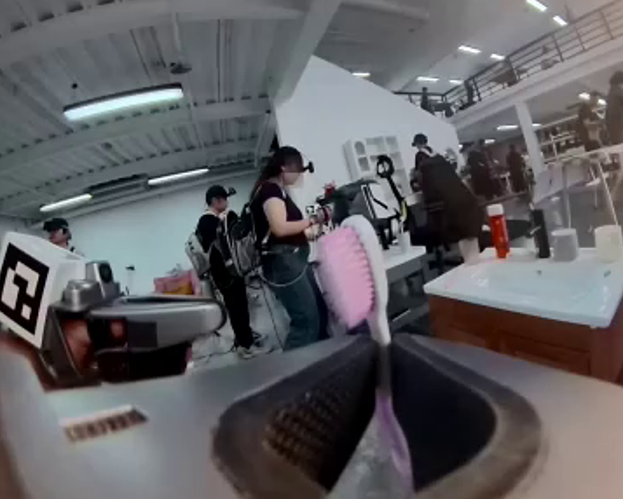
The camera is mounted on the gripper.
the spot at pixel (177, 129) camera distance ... 3.85m.
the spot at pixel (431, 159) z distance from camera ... 1.30m.
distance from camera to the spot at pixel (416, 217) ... 1.96m.
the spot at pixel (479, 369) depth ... 0.07m.
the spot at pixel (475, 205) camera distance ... 1.21m.
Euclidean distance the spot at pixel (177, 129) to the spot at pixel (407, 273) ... 4.12m.
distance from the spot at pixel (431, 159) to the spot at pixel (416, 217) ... 0.73m.
